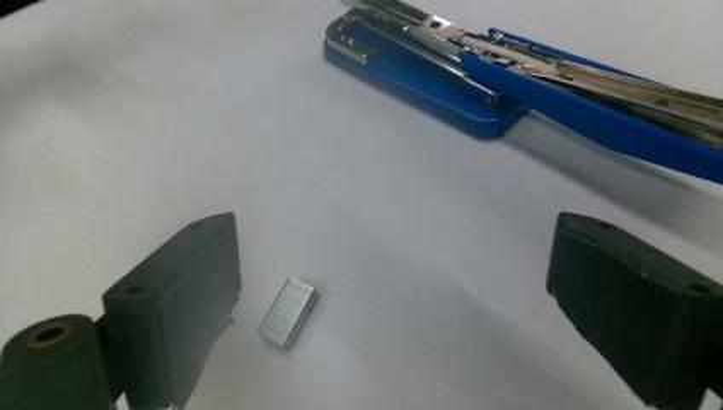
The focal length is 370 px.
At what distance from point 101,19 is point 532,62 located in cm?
37.4

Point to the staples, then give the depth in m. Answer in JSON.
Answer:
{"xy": [289, 311], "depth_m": 0.141}

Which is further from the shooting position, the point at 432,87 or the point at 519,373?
the point at 432,87

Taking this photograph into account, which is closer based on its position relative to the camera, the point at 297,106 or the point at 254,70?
the point at 297,106

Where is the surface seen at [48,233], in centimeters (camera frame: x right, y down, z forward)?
(-16.5, 1.5, 19.4)

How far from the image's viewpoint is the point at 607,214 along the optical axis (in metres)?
0.150

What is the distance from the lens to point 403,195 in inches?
6.76

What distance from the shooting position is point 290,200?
181 millimetres

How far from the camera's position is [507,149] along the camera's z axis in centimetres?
17.6

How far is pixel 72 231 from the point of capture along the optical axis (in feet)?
0.631

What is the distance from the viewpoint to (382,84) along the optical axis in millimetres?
211

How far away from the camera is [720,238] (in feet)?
0.448

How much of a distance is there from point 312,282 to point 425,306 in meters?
0.047

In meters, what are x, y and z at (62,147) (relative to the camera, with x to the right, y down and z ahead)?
(-0.191, -0.036, 0.236)

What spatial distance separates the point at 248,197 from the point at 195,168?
43mm

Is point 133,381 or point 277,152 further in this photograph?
point 277,152

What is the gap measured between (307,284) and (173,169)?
0.366 ft

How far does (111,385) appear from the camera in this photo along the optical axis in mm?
60
